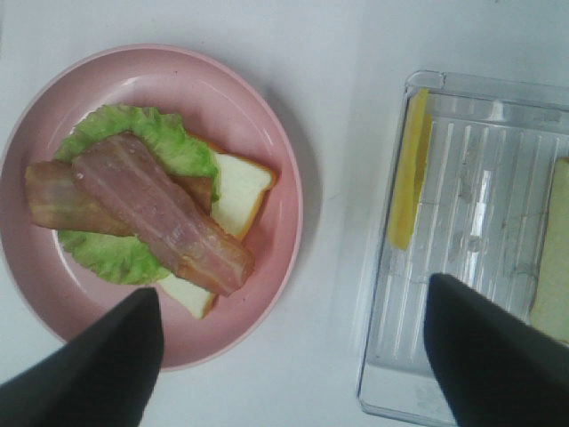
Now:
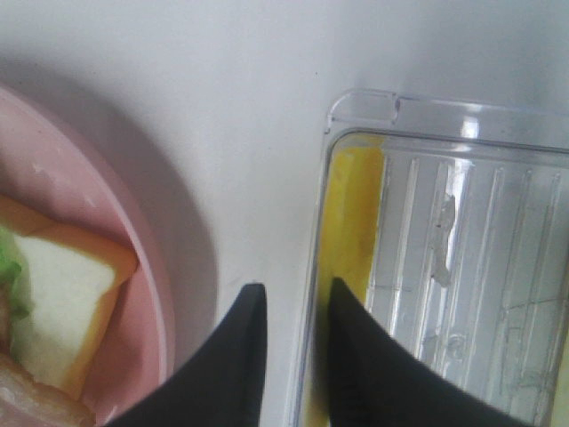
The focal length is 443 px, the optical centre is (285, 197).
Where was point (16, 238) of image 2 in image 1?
[215, 154]
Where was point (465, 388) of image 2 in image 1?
[480, 272]
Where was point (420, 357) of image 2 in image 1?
[450, 251]
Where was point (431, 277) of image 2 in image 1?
[459, 196]
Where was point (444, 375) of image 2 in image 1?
[467, 264]
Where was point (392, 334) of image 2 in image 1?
[432, 235]
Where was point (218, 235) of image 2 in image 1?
[325, 166]
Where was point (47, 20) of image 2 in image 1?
[235, 35]
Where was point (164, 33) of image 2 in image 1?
[303, 44]
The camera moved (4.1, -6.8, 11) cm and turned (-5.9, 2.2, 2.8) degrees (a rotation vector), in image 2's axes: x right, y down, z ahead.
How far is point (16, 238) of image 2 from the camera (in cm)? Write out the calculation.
Match in image 1: (215, 154)
Lens distortion: small
Corrected for the turn = (215, 154) rotated by (5.9, -2.2, -2.8) degrees = (193, 111)
Shift in x = 193 - 16 = 177 px
Pixels from centre = 193 - 285 = -92 px
Depth = (focal length * move right - pixels from centre * move ahead) / shift = (443 * 4.1 - (-92) * 11) / 177 = (1816.3 - (-1012)) / 177 = 2828.3 / 177 = 16.0 cm
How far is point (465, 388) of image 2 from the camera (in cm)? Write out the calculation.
Match in image 1: (480, 272)
Lens distortion: small
Corrected for the turn = (480, 272) rotated by (5.9, -2.2, -2.8) degrees = (460, 216)
Shift in y = 216 - 388 = -172 px
Pixels from centre = 216 - 197 = 19 px
Depth = (focal length * move down - pixels from centre * move ahead) / shift = (443 * (-6.8) - 19 * 11) / (-172) = (-3012.4 - 209) / (-172) = -3221.4 / (-172) = 18.7 cm
